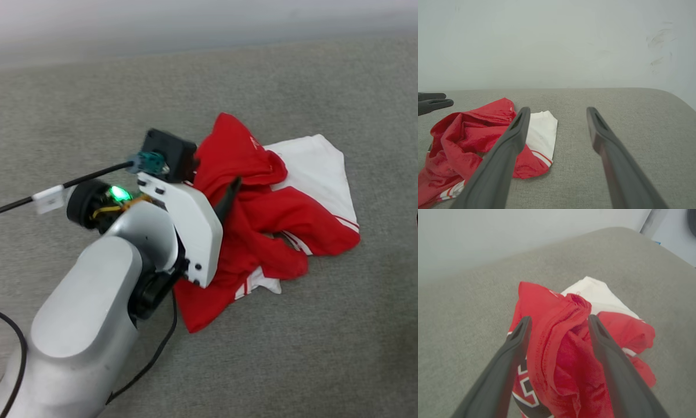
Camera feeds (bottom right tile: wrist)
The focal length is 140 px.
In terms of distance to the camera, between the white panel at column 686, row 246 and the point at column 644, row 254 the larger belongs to the white panel at column 686, row 246.
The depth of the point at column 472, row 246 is 16.5 inches.
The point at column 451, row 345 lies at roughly 7.8 inches from the camera.
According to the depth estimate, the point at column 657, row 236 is 35.9 inches from the camera.
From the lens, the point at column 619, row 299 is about 10.2 inches away.
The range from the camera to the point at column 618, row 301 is 10.0 inches.
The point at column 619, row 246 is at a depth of 15.3 inches.
